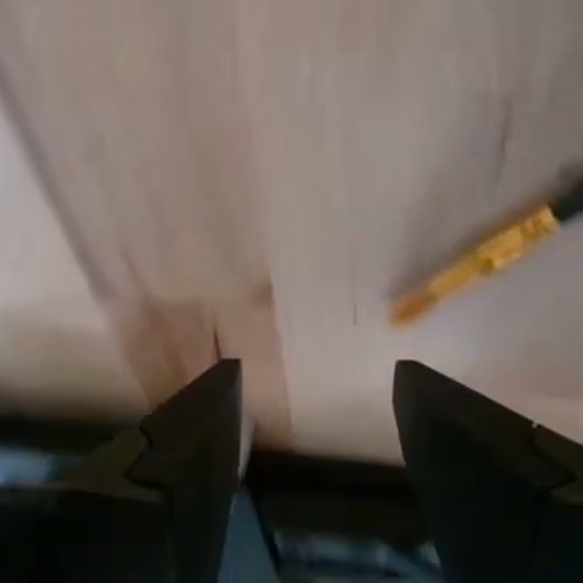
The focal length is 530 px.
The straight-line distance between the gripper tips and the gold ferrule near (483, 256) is 4.2 cm.
